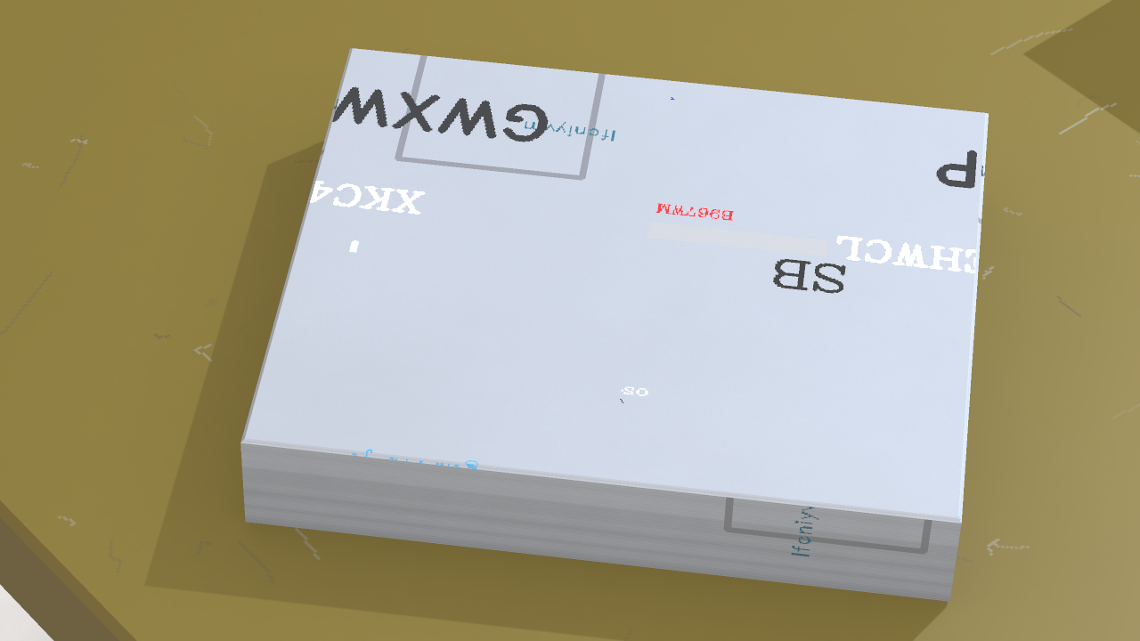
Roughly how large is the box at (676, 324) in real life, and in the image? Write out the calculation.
Real size: about 15.5 cm
Endpoints: (285, 281), (971, 357)
Size in pixels = sqrt((971 - 285)^2 + (357 - 281)^2) = 690 px
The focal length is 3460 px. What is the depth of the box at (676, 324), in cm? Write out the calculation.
Depth = focal length * real size / size in pixels = 3460 * 15.5 / 690 = 77.7 cm
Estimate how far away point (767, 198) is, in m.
0.81
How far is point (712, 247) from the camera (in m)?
0.79
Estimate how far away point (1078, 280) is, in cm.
82.7
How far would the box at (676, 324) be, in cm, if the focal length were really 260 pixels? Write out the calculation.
Depth = focal length * real size / size in pixels = 260 * 15.5 / 690 = 5.8 cm
